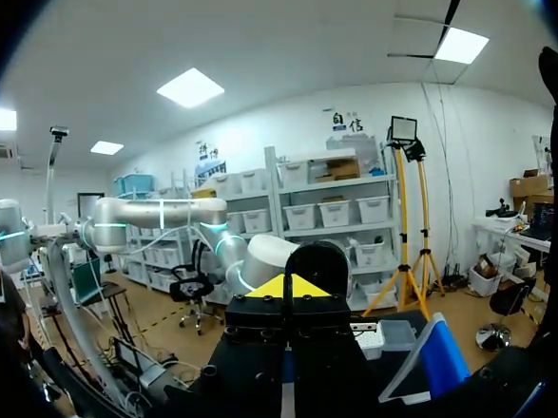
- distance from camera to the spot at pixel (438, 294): 62.5 in
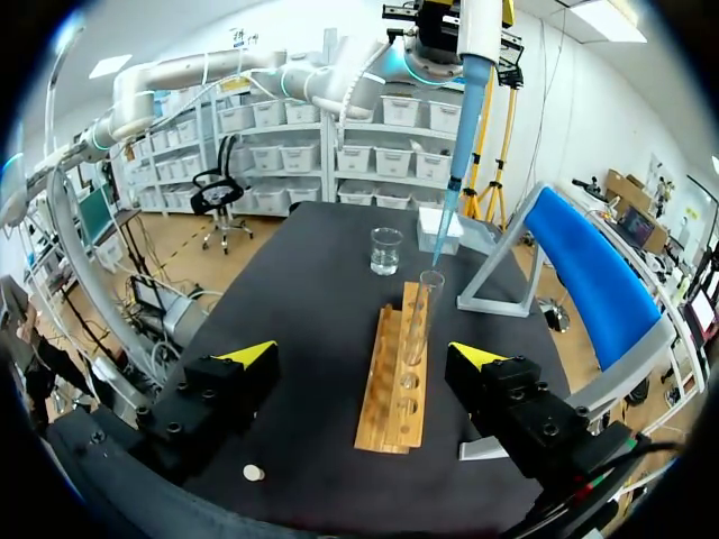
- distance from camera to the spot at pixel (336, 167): 75.5 in
